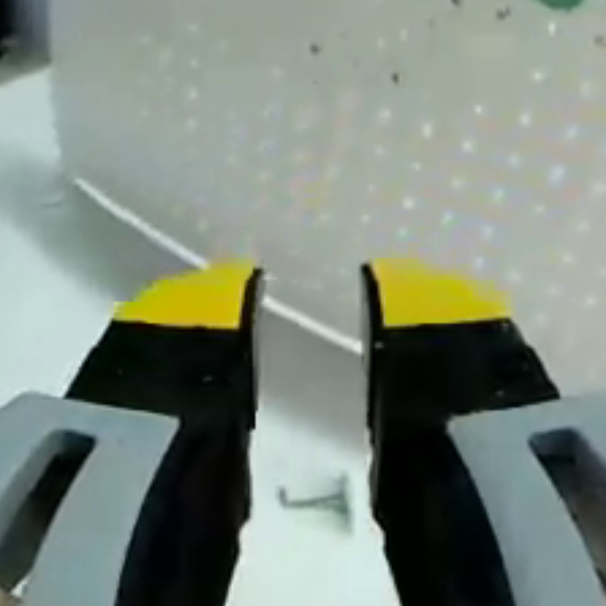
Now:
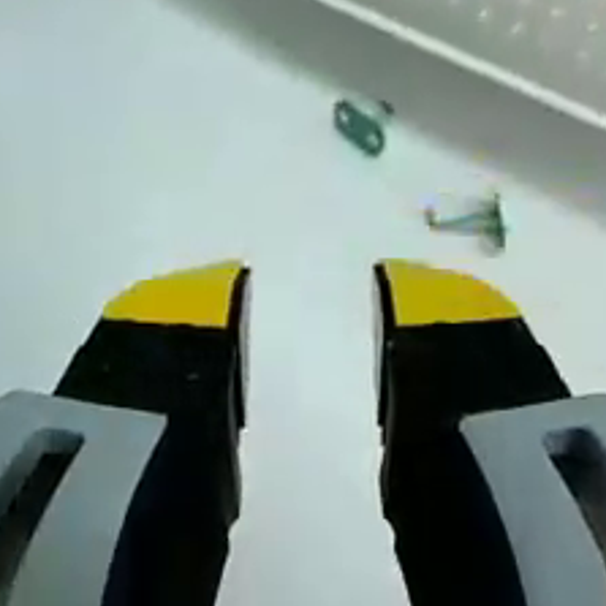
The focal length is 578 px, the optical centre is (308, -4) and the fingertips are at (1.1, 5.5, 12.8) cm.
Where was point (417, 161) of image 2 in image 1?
[270, 441]
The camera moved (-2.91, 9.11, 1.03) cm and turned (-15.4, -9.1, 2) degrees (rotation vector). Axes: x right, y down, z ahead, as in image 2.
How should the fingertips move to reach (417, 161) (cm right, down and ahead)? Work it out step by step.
Same point in image 1: (270, 441)
Lens distortion: too large to triangulate
Depth by eye ~ 34.4 cm
Right of the camera ~ 6.7 cm
Down from the camera ~ 10.3 cm
Offset = (right, down, depth) - fingertips = (6.7, 10.3, 34.4) - (1.1, 5.5, 12.8) = (5.6, 4.8, 21.6) cm
Between the fingers? no
